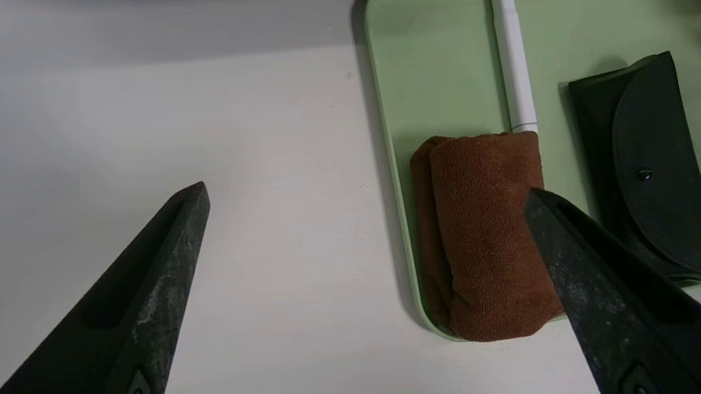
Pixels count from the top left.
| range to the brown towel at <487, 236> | 25.5 centimeters |
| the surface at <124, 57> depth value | 28.1 centimeters |
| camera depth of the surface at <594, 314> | 9.2 centimeters |
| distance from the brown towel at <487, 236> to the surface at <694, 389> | 19.1 centimeters |
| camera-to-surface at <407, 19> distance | 32.7 centimeters |
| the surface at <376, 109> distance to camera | 31.4 centimeters |
